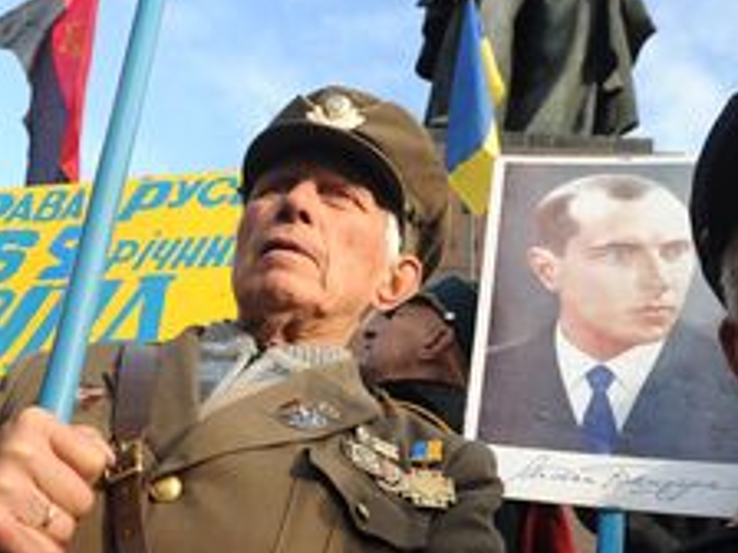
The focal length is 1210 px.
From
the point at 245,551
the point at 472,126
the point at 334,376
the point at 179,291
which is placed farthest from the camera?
the point at 179,291

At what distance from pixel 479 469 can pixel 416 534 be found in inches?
10.9

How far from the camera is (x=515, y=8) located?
8.24 metres

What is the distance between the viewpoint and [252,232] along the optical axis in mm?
2571

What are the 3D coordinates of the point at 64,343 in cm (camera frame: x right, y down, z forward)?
(-51, 11, 199)

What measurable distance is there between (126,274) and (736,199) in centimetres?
691

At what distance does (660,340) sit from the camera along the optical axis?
3791mm

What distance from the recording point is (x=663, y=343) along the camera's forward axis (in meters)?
3.78

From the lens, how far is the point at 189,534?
188cm

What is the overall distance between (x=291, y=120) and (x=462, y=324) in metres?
1.98

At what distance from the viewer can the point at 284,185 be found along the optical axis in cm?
265

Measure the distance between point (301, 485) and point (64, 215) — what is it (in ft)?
24.5

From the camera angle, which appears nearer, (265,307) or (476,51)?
(265,307)

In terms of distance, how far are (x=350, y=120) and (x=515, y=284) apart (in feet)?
4.77

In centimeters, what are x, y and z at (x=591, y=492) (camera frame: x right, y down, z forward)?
(61, 61, 345)

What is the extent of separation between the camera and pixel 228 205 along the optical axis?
8.82 meters

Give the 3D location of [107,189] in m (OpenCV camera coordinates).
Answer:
(-0.48, -0.16, 2.20)

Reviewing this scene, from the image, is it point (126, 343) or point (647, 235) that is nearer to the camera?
point (126, 343)

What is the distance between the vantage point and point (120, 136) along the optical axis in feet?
7.51

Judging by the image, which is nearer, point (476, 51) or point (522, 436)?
point (522, 436)

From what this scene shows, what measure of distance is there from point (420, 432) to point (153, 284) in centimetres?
643

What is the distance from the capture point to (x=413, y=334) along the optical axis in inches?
147

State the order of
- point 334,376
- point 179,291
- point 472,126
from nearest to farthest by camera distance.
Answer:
point 334,376 < point 472,126 < point 179,291
